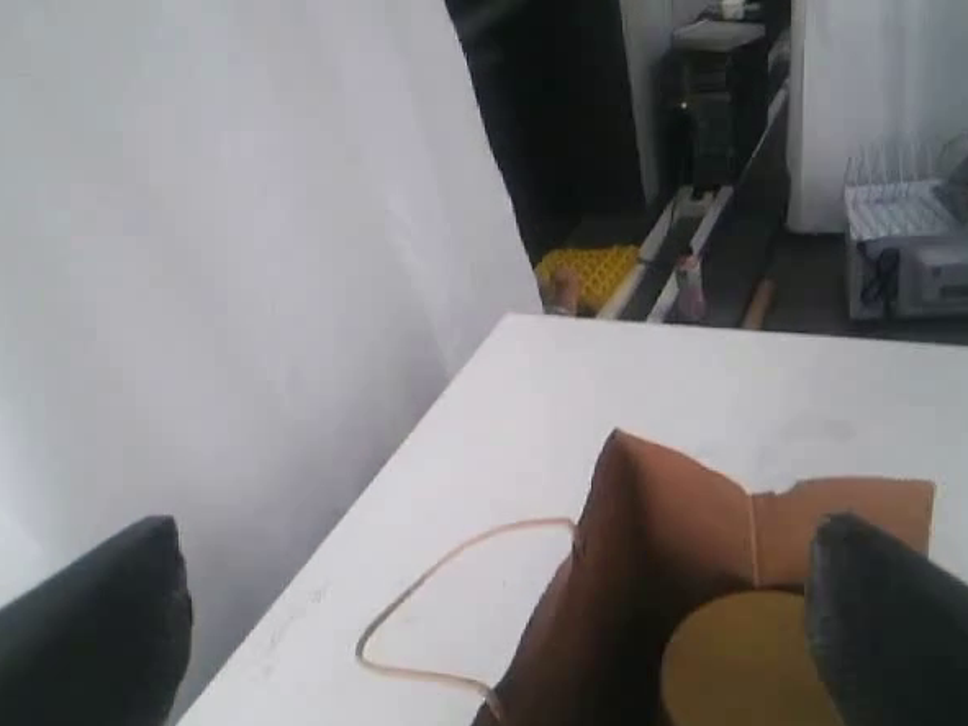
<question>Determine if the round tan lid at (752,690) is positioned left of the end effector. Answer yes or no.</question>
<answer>No.</answer>
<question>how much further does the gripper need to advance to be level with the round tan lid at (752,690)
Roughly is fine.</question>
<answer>6in.</answer>
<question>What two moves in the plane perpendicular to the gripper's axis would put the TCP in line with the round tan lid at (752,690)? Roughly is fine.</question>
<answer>4in right / 6in down.</answer>
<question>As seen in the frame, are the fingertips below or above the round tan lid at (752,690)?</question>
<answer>Above.</answer>
